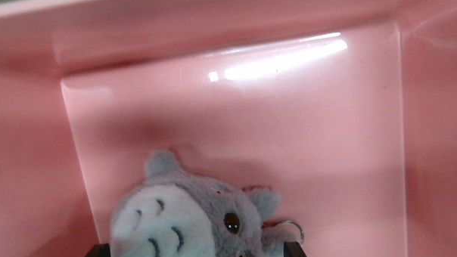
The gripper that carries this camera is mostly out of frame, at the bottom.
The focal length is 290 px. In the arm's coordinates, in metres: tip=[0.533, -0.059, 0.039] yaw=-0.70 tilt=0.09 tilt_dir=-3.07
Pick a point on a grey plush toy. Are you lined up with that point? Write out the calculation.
Grey plush toy: pixel (193, 249)
Going straight down, the gripper lands at: (197, 248)
Gap right in the picture ≈ 0.002 m
Gap up in the picture ≈ 0.015 m
Picture right, in the arm's axes = (cos(yaw), sin(yaw)) = (cos(-0.70), sin(-0.70)) = (0.765, -0.644)
Picture up, in the arm's axes = (-sin(yaw), cos(yaw)) = (0.644, 0.765)
Move = gap right * picture right + gap up * picture up = 0.002 * (0.765, -0.644) + 0.015 * (0.644, 0.765) = (0.011, 0.010) m
Target = tip + move = (0.533, -0.059) + (0.011, 0.010) = (0.544, -0.049) m
Length of the move = sqrt(0.011^2 + 0.010^2) = 0.015 m
Lined up (within 0.02 m)? 0.015 < 0.02, so yes
